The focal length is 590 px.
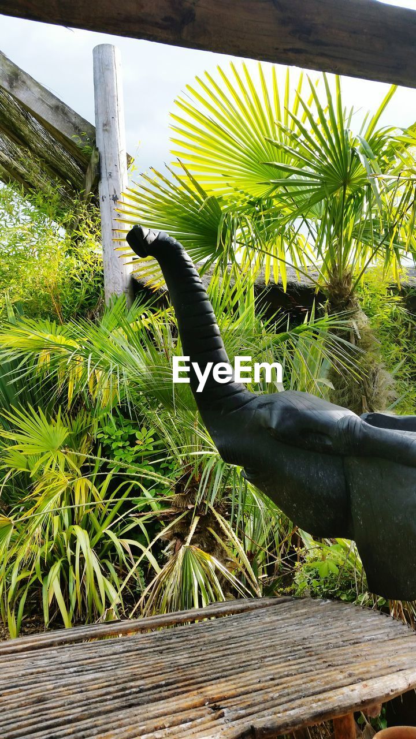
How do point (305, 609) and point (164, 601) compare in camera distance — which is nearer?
point (305, 609)

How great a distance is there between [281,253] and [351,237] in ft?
1.64

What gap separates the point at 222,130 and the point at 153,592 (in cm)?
221

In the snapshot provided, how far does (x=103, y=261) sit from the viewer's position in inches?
183

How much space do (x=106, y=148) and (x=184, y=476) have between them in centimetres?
287

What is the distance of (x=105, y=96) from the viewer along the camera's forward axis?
4441mm

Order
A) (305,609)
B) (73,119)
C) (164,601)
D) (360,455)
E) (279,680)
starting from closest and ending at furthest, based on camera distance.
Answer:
(360,455), (279,680), (305,609), (164,601), (73,119)

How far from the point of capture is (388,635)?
78.3 inches

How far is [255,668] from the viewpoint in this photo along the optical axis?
64.4 inches

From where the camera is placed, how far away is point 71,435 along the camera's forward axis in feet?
13.0

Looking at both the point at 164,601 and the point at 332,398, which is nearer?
the point at 164,601

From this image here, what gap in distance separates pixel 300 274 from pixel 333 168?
228 cm

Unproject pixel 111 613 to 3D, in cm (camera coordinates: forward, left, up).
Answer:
(303, 50, -126)

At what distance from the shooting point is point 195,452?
9.05ft

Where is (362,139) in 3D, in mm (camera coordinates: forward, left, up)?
(2244, -590, 879)

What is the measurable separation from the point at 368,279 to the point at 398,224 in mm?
1802

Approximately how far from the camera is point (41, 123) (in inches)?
198

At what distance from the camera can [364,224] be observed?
8.57 ft

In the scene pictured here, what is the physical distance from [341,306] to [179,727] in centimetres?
214

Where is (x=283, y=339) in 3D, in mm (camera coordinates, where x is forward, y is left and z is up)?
(3205, -411, 165)

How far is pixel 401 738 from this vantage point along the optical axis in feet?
7.67

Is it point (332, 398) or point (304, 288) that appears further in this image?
point (304, 288)

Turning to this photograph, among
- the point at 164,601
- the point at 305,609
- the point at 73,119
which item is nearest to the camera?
the point at 305,609
